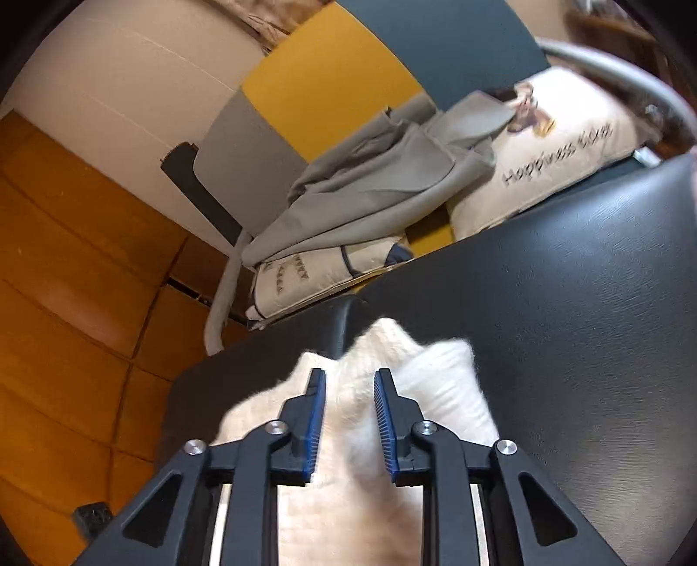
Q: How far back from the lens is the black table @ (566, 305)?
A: 5.7 inches
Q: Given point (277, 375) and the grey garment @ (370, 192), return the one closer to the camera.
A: point (277, 375)
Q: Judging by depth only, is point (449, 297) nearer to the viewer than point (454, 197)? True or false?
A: true
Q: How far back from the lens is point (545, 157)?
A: 12.3 inches
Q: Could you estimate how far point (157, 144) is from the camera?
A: 32.1 inches
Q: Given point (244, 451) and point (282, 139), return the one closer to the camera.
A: point (244, 451)
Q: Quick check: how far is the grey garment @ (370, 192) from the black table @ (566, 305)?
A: 17.3 inches
